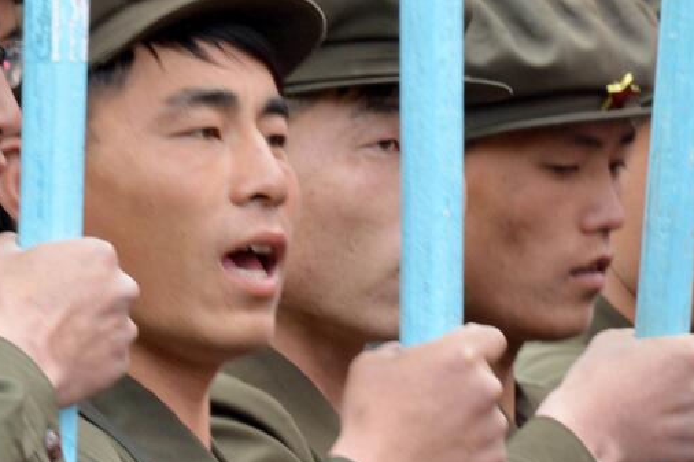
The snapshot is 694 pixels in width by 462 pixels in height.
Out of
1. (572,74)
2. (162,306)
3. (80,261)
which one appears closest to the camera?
(80,261)

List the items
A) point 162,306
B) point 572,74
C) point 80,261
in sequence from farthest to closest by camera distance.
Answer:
point 572,74, point 162,306, point 80,261

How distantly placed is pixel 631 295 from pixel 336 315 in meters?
1.34

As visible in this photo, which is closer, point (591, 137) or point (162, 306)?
point (162, 306)

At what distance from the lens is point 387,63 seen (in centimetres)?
635

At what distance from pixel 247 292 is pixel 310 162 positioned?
35.1 inches

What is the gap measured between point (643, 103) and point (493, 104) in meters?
0.37

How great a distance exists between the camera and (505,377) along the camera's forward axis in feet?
21.9

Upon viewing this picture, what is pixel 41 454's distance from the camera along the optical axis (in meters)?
4.13

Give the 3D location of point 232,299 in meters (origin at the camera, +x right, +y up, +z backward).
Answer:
(-0.11, -0.07, -5.39)

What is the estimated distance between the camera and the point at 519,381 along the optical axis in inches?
280

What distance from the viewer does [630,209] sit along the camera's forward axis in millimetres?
7568

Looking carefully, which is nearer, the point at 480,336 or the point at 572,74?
the point at 480,336

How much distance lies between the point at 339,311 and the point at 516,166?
1.85 ft

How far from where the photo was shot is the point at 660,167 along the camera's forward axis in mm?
5444

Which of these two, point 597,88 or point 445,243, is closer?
point 445,243

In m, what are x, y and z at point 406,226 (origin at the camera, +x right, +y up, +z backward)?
(0.05, 0.00, -4.81)

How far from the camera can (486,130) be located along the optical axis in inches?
261

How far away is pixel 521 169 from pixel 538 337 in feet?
0.68

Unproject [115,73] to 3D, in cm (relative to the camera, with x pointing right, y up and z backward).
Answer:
(-23, 15, -546)

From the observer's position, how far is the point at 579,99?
668 cm

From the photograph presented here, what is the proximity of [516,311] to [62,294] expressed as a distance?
241cm

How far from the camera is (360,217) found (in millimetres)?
6244
